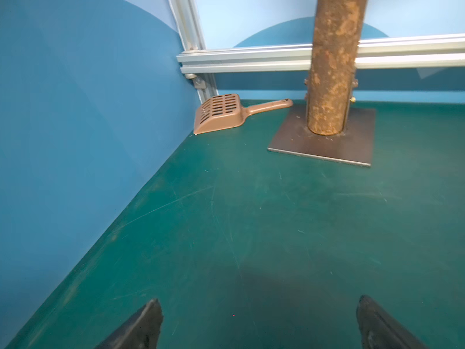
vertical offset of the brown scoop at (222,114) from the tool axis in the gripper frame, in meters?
up by 0.034 meters

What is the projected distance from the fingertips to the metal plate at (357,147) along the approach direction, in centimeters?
roughly 19.5 centimeters

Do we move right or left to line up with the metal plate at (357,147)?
right

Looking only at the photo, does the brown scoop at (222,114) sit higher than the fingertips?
yes

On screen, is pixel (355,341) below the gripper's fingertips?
yes

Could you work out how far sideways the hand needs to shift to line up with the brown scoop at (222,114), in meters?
left by 0.067 meters

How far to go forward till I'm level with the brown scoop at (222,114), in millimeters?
roughly 306 millimeters

